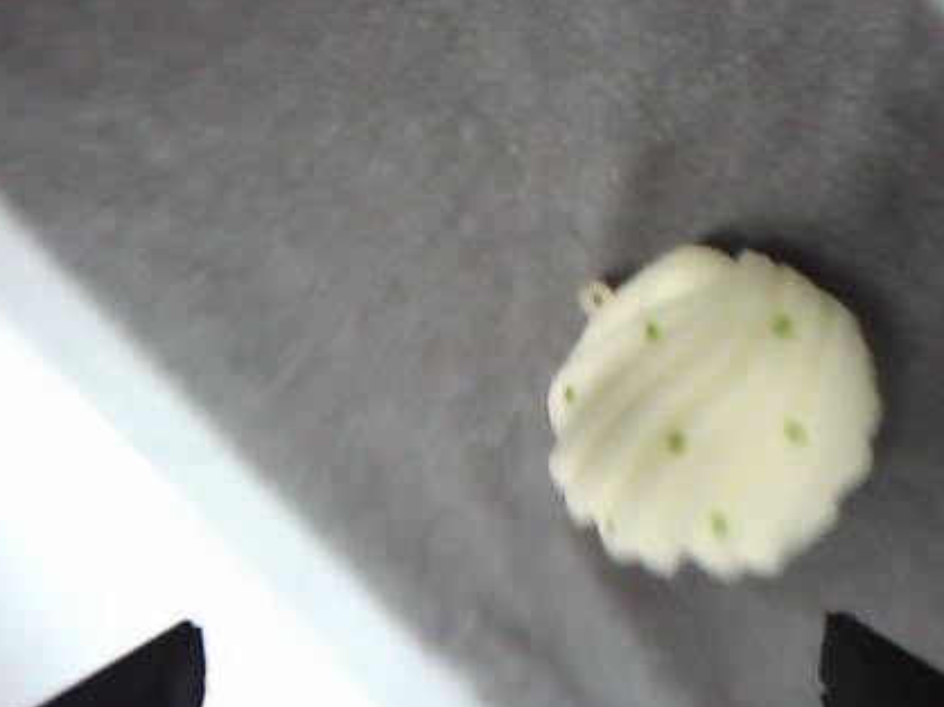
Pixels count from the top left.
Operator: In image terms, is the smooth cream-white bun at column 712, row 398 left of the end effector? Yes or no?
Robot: No.
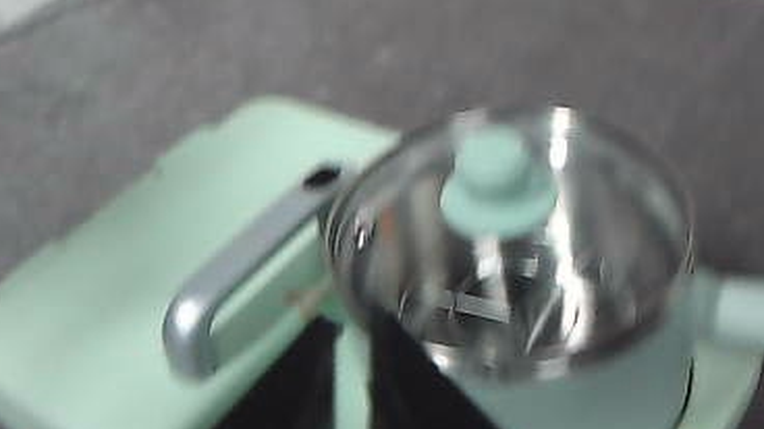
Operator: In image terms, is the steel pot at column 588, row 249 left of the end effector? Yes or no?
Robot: No.
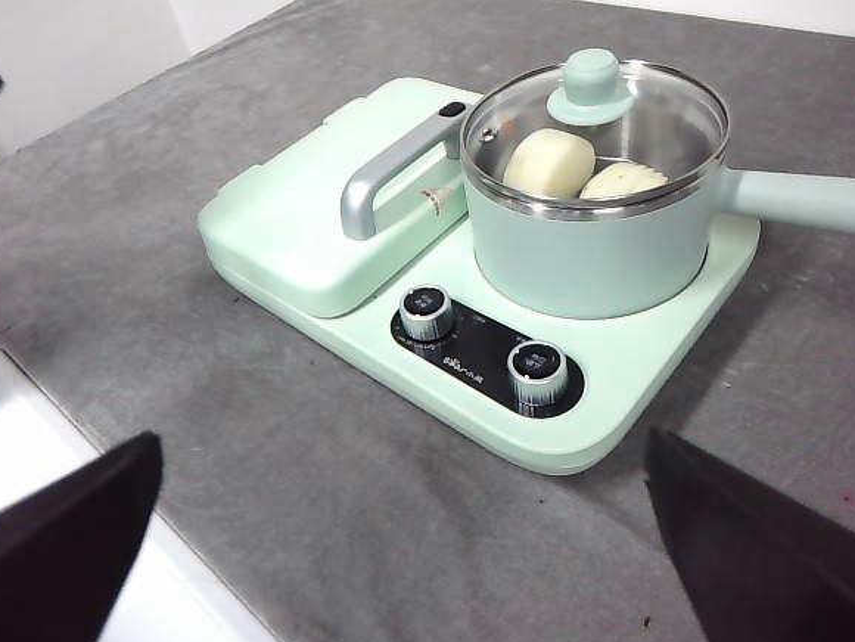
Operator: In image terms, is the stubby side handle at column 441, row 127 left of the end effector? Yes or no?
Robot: No.
